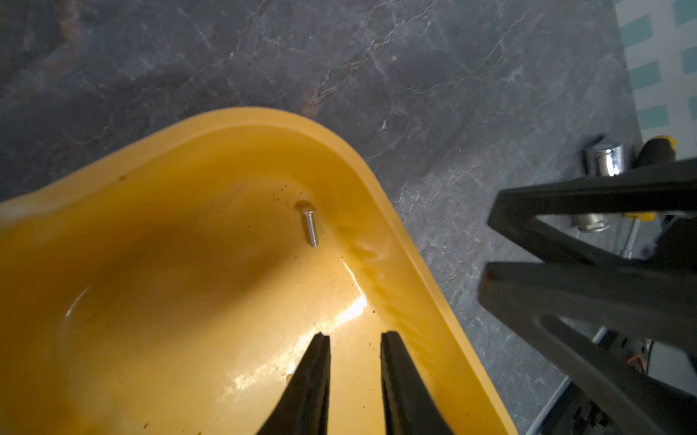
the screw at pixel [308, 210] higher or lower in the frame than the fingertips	higher
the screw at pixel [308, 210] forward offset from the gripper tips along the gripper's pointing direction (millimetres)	75
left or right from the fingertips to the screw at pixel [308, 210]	left
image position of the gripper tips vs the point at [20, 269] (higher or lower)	lower
